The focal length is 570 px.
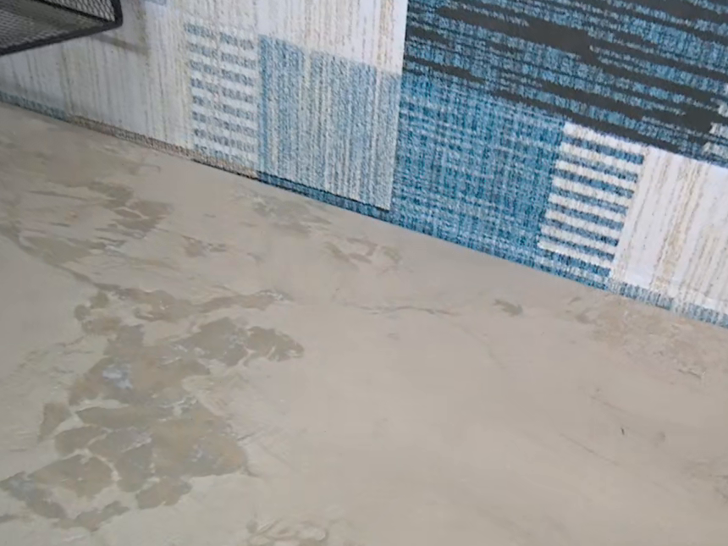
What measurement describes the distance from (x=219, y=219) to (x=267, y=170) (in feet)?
0.387

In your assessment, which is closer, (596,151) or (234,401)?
(234,401)

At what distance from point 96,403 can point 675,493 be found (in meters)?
0.296

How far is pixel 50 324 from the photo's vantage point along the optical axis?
0.371 meters

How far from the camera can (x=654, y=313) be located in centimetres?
41.2

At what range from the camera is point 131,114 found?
0.643m

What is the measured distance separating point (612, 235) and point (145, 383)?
0.354 metres

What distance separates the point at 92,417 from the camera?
0.310 m

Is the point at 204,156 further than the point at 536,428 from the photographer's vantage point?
Yes

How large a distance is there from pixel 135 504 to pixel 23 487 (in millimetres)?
44

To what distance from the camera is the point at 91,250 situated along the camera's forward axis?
1.445 ft

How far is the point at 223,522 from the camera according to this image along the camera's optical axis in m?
0.257

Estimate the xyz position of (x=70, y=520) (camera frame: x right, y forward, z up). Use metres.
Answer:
(-0.113, 0.261, -0.095)

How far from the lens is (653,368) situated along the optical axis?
354mm

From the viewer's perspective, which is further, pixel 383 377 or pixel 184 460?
pixel 383 377

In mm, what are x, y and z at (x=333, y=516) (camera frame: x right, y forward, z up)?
(-12, 258, -102)

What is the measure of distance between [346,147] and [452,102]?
107mm

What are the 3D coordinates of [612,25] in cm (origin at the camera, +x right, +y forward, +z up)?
(18.4, 41.4, 17.1)

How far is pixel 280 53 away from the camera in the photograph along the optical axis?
1.802 ft

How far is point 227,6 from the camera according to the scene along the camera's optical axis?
1.828ft

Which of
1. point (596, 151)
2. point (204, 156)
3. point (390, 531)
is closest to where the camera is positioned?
point (390, 531)

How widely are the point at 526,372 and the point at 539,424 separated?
1.69 inches

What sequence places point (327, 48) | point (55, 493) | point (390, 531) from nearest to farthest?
point (390, 531), point (55, 493), point (327, 48)
